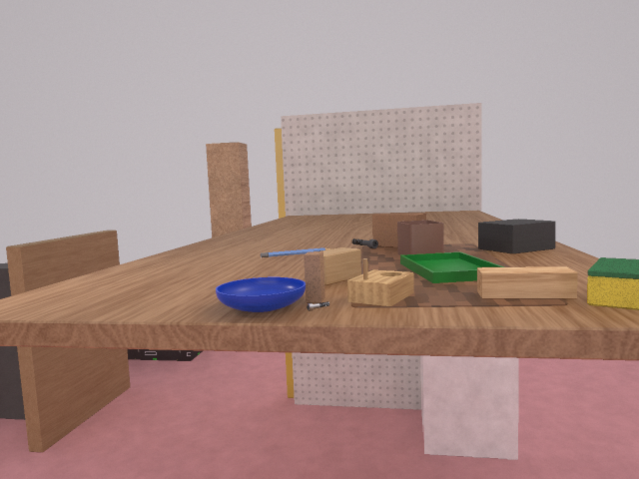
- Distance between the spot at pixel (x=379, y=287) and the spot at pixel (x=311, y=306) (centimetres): 7.4
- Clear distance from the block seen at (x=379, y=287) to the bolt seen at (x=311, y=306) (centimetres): 2.5
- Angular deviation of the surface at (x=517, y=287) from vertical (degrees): 0
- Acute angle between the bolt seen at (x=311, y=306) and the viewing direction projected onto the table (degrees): 60
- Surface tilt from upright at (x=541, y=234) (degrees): 0
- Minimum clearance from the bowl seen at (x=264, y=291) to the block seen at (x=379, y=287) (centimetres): 4.5
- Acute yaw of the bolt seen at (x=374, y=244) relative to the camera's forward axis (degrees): 31
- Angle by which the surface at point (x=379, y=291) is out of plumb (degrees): 0
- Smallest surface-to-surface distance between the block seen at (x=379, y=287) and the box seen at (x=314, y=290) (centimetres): 3.0
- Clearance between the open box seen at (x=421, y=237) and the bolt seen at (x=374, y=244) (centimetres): 8.2
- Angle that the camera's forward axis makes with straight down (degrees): 84
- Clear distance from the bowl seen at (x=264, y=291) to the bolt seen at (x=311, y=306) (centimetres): 1.1
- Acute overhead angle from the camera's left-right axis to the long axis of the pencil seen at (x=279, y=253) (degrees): 19
